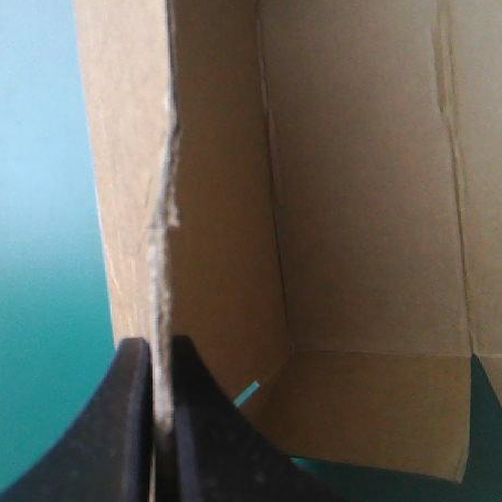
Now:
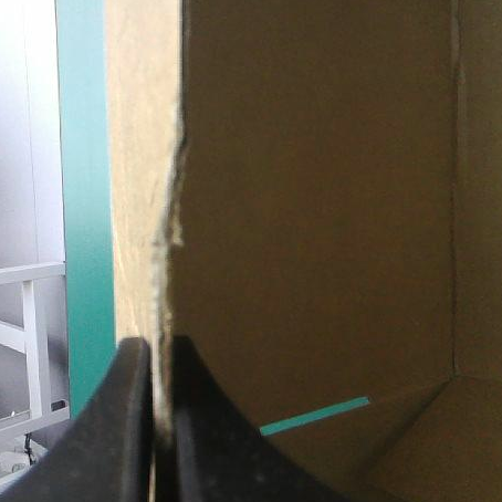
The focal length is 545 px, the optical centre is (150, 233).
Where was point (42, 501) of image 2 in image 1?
on the gripper
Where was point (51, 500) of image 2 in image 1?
on the gripper
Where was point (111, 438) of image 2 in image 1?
on the gripper
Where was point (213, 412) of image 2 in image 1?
on the gripper
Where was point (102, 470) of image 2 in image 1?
on the gripper
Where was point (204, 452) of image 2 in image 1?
on the gripper
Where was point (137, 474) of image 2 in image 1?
on the gripper
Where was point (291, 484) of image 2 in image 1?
on the gripper
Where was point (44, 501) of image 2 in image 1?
on the gripper
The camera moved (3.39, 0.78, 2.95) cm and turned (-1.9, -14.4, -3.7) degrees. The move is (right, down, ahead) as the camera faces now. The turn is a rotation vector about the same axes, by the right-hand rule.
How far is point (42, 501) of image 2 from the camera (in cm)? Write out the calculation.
In image 1: it moves with the camera, so can't triangulate
Estimated depth ≈ 6.3 cm
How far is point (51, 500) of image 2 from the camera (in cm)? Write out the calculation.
In image 1: it moves with the camera, so can't triangulate
Estimated depth ≈ 6.3 cm
